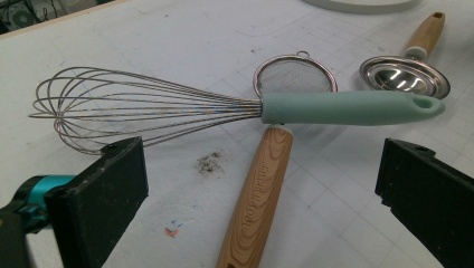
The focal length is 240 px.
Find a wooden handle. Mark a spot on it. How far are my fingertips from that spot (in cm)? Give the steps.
Where the fingertips would meet: at (257, 149), depth: about 11.4 cm
Wooden handle: at (255, 207), depth: about 13.9 cm
Ahead = object depth - fingertip depth = 13.9 - 11.4 = 2.5 cm
Right of the fingertips: about 0.1 cm
Down from the fingertips: about 3.5 cm
Total distance = sqrt(ahead^2 + right^2 + down^2) = sqrt(2.5^2 + 0.1^2 + 3.5^2) = 4.3 cm
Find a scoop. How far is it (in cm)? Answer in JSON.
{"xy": [390, 73], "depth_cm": 23.0}
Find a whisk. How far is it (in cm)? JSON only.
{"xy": [105, 105], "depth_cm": 22.8}
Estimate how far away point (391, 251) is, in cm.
14.0
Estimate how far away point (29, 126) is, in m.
0.21
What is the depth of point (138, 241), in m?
0.15
